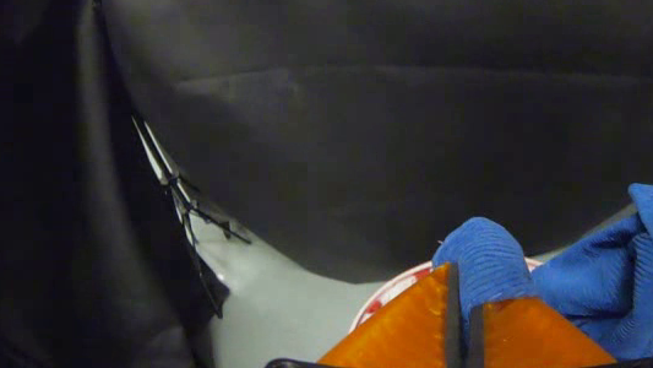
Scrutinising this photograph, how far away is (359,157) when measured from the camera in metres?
0.697

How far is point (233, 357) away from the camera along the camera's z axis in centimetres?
101.3

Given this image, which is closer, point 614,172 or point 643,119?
point 643,119

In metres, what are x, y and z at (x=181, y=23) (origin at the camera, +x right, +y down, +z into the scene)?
(-0.255, -0.265, 0.563)

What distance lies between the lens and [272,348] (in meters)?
1.018

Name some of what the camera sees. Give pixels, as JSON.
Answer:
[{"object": "blue garment", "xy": [624, 271]}]

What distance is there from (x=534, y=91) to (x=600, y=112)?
0.150m

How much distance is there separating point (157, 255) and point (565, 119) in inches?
35.19

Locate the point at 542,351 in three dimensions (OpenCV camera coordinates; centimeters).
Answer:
(5.1, 5.5, 8.6)

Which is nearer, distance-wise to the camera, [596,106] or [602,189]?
[596,106]

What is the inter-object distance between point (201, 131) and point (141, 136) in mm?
165

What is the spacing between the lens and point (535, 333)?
9.5 centimetres

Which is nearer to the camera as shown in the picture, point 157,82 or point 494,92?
point 494,92

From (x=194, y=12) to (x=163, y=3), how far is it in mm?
64

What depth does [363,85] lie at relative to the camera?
585mm

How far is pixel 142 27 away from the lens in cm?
57.7

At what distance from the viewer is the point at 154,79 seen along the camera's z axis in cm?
65.0

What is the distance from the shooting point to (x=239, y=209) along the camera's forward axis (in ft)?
2.927
